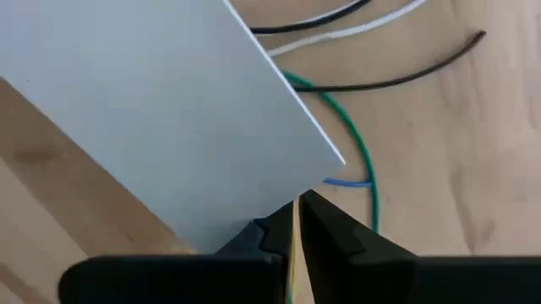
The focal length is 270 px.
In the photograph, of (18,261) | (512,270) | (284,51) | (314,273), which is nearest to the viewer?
(512,270)

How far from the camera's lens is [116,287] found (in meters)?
0.035

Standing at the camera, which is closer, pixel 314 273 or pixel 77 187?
pixel 314 273

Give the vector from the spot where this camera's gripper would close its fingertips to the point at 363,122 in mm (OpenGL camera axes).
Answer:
(30, 33, -12)

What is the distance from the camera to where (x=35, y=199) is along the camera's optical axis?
0.124 meters

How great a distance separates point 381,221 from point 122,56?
0.424 feet

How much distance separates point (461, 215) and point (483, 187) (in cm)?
1.8

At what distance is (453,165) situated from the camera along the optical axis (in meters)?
0.130

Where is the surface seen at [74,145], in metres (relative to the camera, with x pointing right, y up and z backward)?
(-0.085, 0.003, -0.118)

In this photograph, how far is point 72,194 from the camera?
4.88 inches

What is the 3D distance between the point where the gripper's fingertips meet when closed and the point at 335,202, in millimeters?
31

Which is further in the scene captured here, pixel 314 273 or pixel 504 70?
pixel 504 70

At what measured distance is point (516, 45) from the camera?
0.115 m

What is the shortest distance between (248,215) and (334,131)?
6.0 centimetres

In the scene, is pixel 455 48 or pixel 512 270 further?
pixel 455 48

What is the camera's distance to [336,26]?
11.0cm

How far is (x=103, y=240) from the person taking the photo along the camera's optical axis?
13.2cm

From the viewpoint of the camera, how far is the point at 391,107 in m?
0.120

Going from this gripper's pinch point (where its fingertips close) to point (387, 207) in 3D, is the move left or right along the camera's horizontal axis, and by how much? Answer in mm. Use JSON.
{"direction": "right", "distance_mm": 47}

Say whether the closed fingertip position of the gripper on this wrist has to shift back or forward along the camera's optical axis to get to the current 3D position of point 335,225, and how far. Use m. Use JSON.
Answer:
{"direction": "back", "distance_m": 0.037}

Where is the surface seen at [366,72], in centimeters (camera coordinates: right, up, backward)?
(4.0, 3.4, -11.5)

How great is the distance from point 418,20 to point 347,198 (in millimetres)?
82

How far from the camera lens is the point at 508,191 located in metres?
0.136

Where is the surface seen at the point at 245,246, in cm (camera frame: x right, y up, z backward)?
(-0.6, -2.1, -6.1)

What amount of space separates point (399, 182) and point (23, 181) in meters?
0.172

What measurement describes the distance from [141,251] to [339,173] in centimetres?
10.4

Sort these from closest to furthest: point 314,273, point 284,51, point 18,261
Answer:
point 314,273
point 284,51
point 18,261
